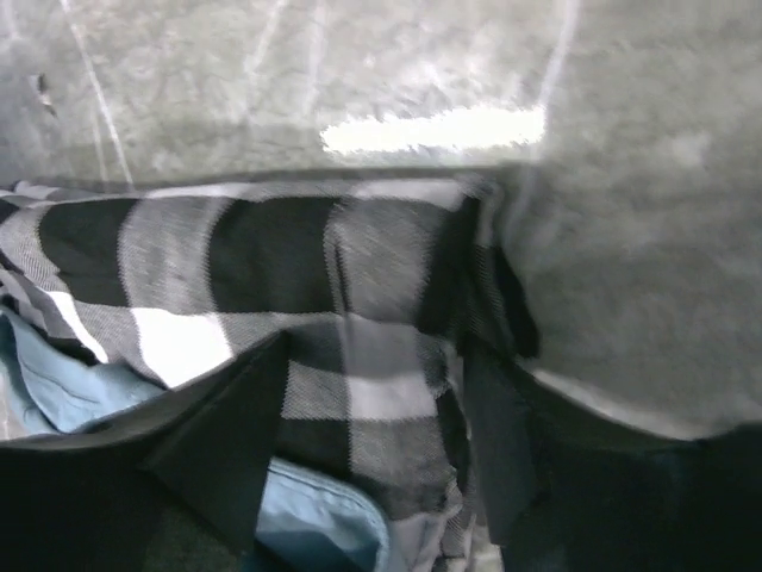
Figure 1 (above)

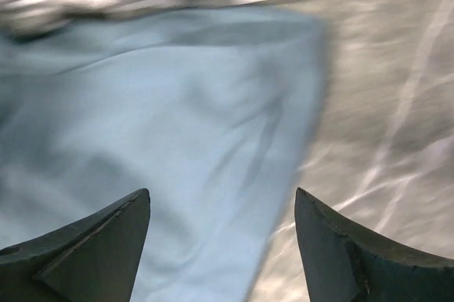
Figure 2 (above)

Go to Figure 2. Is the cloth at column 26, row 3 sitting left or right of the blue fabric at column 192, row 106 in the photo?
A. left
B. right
A.
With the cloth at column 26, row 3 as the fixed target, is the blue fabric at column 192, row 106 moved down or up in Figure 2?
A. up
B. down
A.
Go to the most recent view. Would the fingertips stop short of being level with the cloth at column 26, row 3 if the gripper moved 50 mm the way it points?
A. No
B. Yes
B.
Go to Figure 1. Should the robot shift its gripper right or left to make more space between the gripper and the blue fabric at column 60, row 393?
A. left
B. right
B.
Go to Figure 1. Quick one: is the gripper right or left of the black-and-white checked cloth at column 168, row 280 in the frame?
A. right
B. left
A.
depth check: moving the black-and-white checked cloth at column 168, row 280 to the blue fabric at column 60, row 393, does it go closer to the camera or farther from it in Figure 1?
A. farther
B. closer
A.
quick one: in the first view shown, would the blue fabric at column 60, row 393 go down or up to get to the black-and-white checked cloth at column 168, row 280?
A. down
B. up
B.
